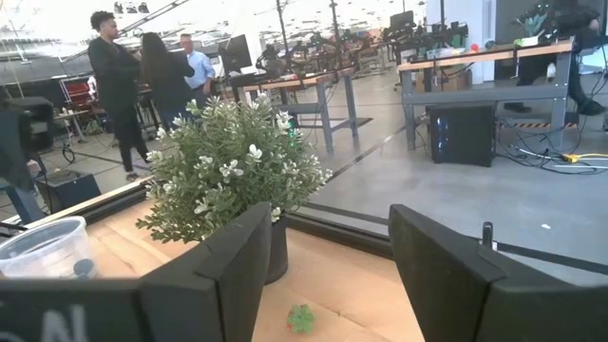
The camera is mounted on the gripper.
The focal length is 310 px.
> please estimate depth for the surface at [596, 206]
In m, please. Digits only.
1.732
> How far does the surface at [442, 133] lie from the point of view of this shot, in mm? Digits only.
2680
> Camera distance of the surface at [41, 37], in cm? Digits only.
370.1
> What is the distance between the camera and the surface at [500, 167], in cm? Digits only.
239.6
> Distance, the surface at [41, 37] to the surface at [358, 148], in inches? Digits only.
158.6
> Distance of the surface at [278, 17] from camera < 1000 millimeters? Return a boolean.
false
